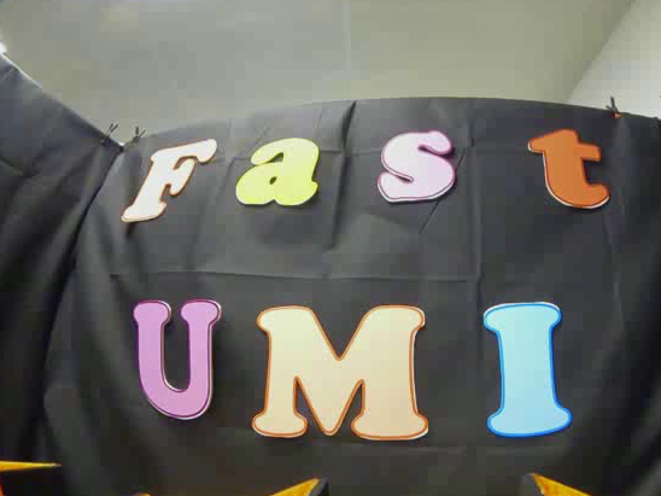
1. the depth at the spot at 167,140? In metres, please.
1.276 m
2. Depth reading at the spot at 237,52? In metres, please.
2.235 m
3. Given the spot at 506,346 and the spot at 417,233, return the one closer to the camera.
the spot at 506,346
